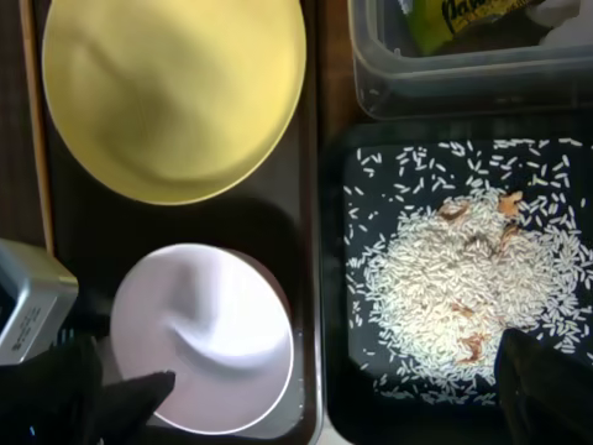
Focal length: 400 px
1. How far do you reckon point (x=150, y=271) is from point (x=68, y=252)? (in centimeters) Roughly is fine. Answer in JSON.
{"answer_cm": 10}
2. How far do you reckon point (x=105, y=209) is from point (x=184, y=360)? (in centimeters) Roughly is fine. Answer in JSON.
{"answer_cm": 13}
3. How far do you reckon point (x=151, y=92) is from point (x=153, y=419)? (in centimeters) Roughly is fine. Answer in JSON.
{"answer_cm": 25}
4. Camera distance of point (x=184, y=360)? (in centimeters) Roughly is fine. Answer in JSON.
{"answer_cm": 29}
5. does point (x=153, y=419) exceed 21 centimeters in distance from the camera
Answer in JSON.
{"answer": true}
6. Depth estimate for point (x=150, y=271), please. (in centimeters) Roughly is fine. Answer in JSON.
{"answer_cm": 26}
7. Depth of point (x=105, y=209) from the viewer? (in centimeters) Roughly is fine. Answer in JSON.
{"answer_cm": 30}
